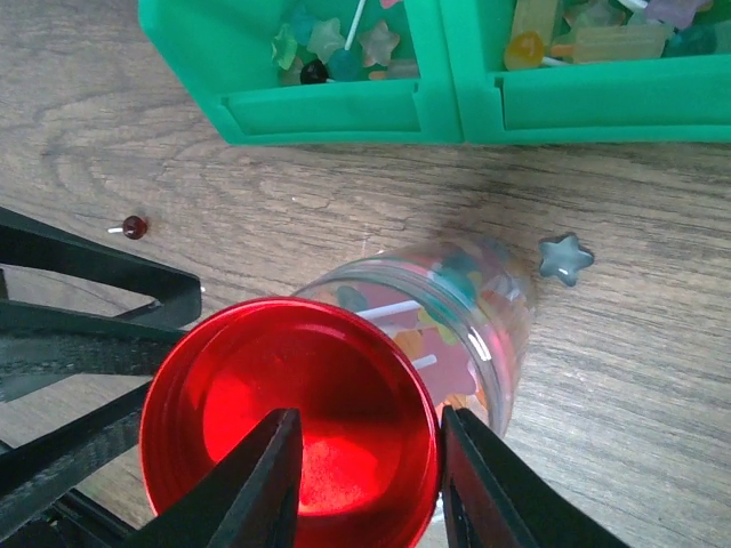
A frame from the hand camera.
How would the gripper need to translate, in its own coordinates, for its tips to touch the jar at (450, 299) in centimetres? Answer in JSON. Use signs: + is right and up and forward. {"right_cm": 2.1, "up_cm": 1.7, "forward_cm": 3.0}
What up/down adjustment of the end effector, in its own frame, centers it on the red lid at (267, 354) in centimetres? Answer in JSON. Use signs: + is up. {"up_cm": 1.3}
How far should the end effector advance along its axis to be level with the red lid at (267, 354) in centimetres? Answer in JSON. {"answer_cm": 1.1}
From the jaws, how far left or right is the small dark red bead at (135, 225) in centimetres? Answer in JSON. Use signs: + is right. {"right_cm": -15.6}
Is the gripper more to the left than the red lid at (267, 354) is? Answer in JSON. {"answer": false}
